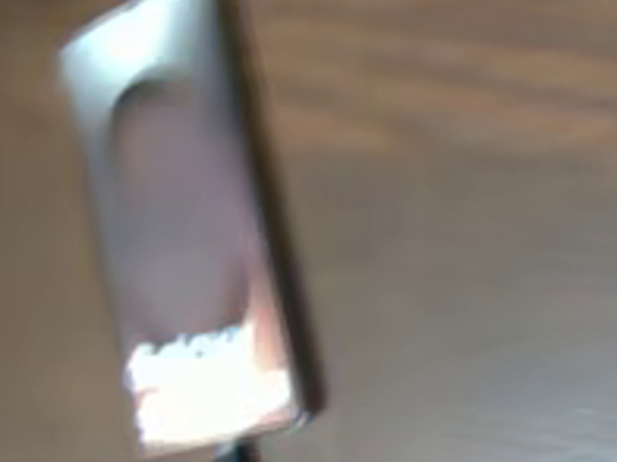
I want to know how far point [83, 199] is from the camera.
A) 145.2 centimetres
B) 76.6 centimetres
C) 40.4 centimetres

C)

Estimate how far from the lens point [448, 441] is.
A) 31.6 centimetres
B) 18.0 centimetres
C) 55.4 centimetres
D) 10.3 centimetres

A)

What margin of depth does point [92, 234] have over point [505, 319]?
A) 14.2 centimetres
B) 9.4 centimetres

B)

